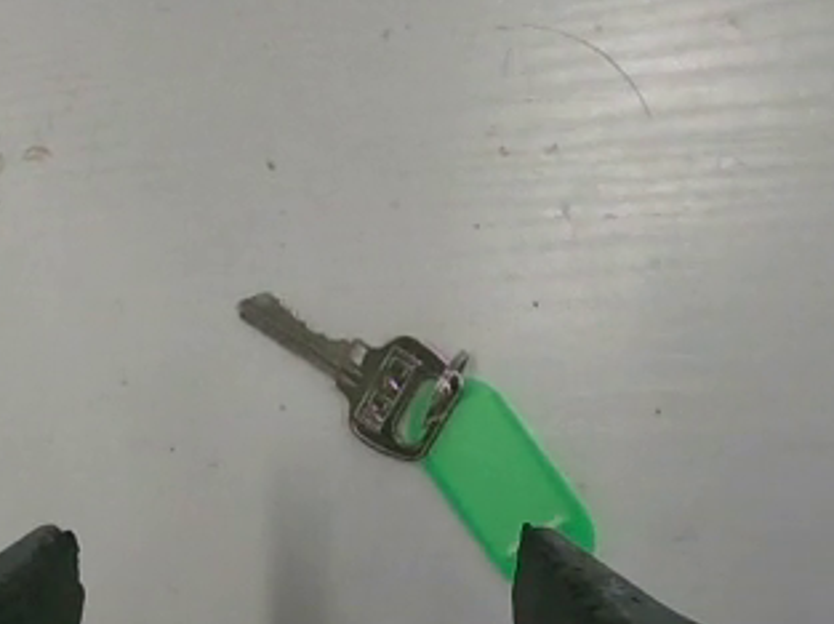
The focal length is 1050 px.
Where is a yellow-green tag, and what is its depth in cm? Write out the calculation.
Position in the image: (486, 465)
Edge pixels: (459, 518), (544, 453)
Apparent size = sqrt((544 - 459)^2 + (518 - 453)^2) = 107 px
Physical size ≈ 2.2 cm
Distance = focal length * physical size / apparent size = 1050 * 2.2 / 107 = 21.6 cm
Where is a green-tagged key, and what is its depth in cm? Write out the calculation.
Position in the image: (414, 406)
Edge pixels: (388, 454), (465, 377)
Apparent size = sqrt((465 - 388)^2 + (454 - 377)^2) = 109 px
Physical size ≈ 2.3 cm
Distance = focal length * physical size / apparent size = 1050 * 2.3 / 109 = 22.2 cm
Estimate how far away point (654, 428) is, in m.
0.20
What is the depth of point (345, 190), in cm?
21.9
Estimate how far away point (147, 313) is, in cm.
23.8
